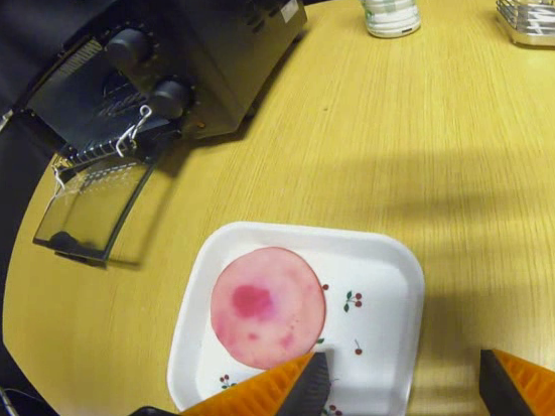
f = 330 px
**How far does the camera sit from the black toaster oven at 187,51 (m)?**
It's 0.225 meters away.

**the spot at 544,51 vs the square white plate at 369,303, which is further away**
The farther one is the spot at 544,51.

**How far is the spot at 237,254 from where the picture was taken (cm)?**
Estimated at 23.4 centimeters.

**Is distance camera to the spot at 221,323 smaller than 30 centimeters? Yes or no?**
yes

